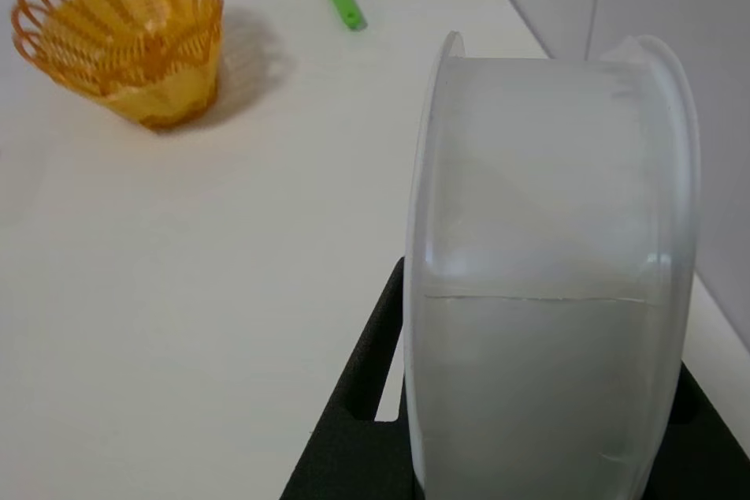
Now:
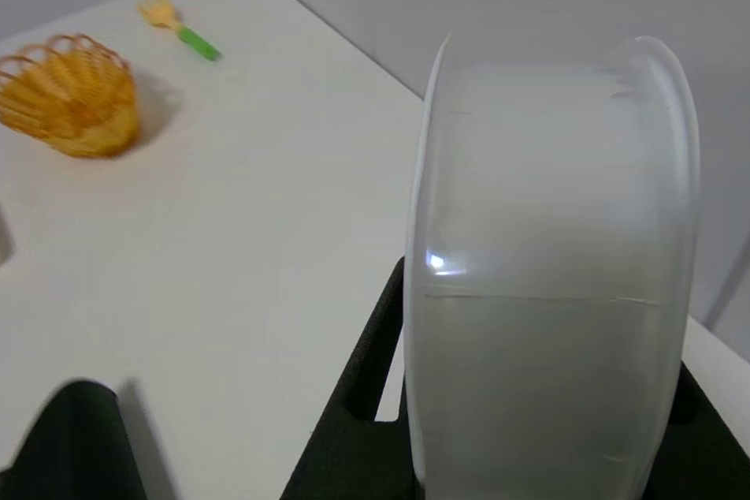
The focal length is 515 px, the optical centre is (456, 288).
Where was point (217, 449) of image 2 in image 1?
out of view
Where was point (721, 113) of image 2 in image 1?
out of view
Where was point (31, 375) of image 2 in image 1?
out of view
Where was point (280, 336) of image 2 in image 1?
out of view
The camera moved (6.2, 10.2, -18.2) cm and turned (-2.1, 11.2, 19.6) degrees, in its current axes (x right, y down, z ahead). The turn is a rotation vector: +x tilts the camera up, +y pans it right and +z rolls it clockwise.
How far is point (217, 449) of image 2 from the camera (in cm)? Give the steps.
Same point in image 1: out of view, so can't triangulate
Estimated depth ~ 29.3 cm
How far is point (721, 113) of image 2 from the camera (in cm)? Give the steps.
Same point in image 1: out of view, so can't triangulate
Estimated depth ~ 23.9 cm
